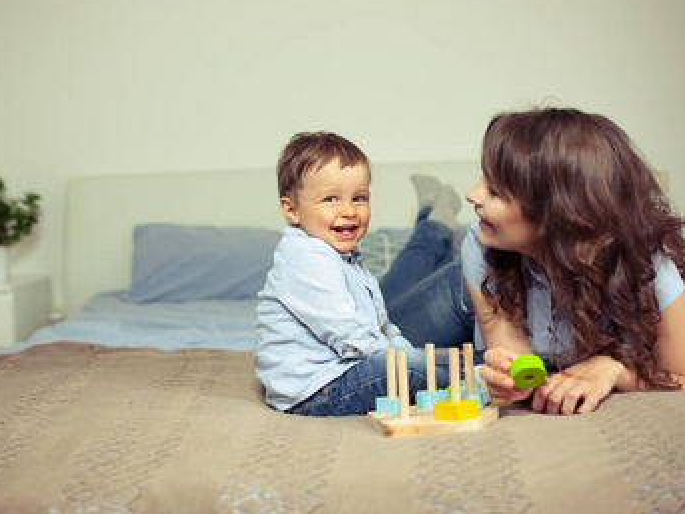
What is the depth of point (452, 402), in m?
1.311
